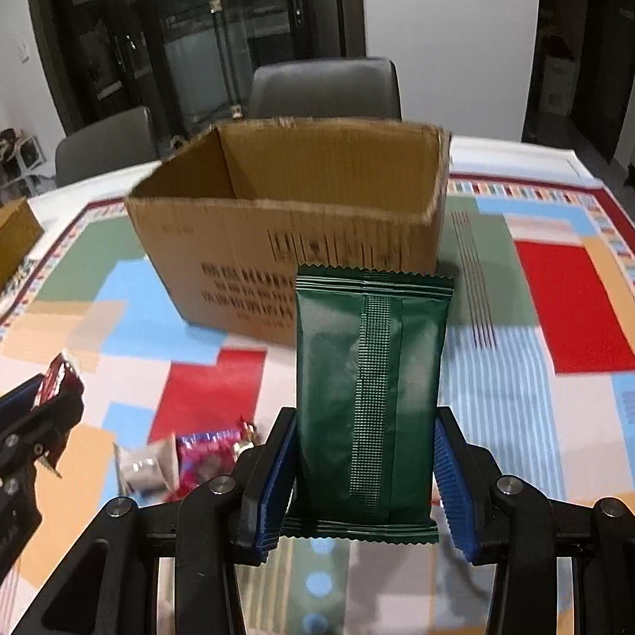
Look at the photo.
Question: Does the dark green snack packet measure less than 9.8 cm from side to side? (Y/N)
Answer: Y

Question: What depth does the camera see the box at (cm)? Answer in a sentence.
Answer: Relative to the camera, the box sits at a depth of 21.8 cm.

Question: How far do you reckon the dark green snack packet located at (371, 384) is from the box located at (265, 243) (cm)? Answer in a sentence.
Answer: distance from the dark green snack packet to the box is roughly 14.1 cm

